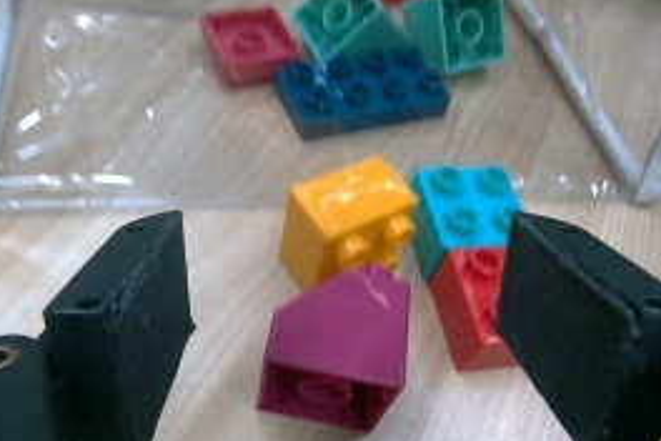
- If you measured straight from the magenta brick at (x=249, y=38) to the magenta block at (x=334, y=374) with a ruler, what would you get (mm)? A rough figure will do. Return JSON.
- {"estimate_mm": 156}
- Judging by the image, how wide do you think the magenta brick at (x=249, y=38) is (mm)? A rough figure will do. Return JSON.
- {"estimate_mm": 33}
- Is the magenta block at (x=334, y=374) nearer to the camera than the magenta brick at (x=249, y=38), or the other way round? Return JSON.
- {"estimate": "magenta block"}
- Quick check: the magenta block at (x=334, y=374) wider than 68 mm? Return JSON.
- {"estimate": false}
